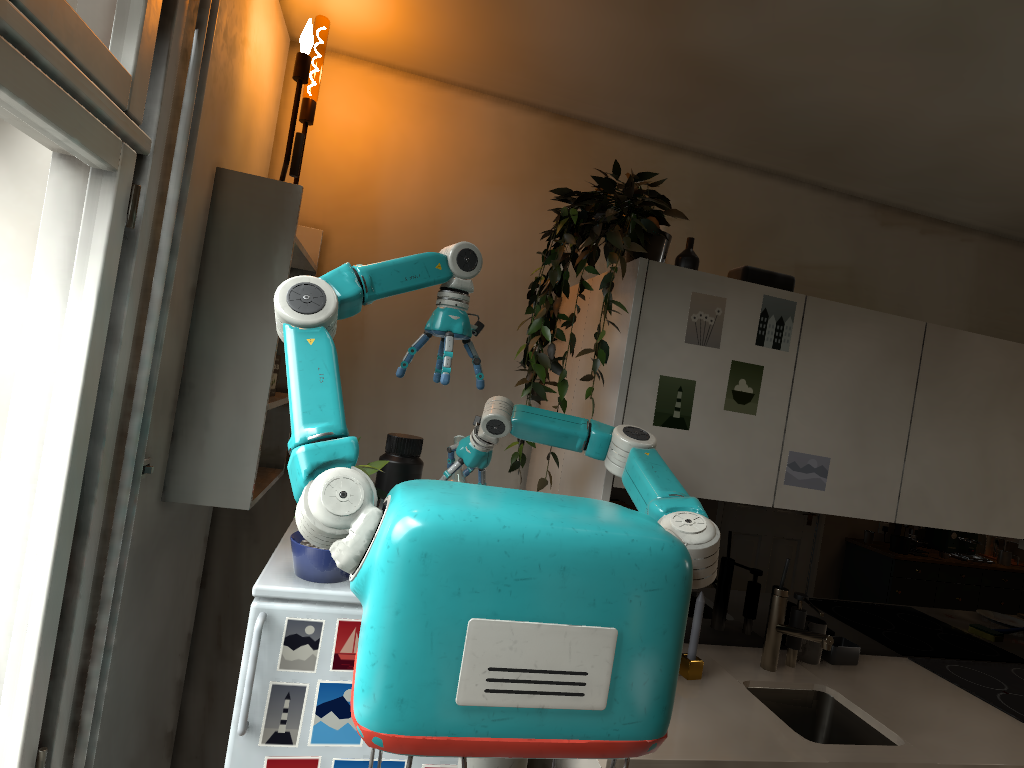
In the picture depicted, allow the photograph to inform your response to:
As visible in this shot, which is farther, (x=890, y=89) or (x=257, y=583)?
(x=890, y=89)

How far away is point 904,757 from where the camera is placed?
4.241 ft

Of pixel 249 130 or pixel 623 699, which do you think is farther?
pixel 249 130

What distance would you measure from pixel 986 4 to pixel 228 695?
2660mm

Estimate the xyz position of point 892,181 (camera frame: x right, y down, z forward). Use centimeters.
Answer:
(137.6, -73.2, 206.7)

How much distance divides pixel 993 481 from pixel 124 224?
2144mm

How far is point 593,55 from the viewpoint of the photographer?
5.258 ft

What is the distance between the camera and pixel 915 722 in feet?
4.820

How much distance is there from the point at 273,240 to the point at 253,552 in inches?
39.90

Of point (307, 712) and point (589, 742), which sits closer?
point (589, 742)

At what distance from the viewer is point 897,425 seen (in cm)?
151.8

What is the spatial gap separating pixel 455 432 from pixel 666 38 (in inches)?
50.82

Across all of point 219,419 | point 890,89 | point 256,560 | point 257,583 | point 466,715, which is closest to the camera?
point 466,715

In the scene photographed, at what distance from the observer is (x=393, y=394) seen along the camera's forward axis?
6.158 feet

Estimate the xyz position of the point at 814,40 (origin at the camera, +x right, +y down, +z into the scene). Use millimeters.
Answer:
(740, -840, 1397)

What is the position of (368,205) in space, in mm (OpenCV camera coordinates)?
(-463, -576, 1842)

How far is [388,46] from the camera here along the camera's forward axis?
1.724 meters

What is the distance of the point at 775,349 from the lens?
1.431m

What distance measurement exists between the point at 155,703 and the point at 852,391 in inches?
78.88

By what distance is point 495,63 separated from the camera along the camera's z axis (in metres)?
1.722

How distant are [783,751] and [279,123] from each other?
214.3 cm

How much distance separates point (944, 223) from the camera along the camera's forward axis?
2337 mm

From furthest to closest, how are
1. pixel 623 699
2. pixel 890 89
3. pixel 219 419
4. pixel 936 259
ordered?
pixel 936 259, pixel 890 89, pixel 219 419, pixel 623 699
